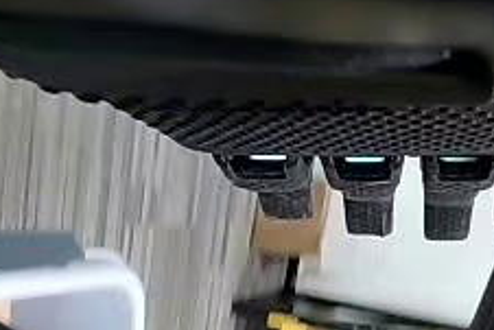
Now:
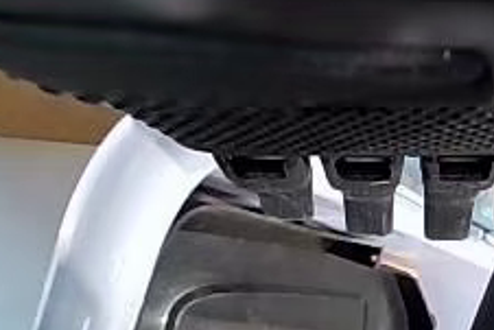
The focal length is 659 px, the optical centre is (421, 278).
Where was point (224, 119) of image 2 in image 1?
on the gripper
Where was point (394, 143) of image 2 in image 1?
on the gripper
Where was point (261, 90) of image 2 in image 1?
on the gripper
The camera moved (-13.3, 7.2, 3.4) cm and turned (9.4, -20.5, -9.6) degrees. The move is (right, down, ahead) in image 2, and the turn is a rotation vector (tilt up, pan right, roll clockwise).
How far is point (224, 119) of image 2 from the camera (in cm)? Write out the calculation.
Match in image 1: it moves with the camera, so can't triangulate
Estimated depth ~ 8.8 cm
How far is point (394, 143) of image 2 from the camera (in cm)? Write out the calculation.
Match in image 1: it moves with the camera, so can't triangulate
Estimated depth ~ 9.6 cm
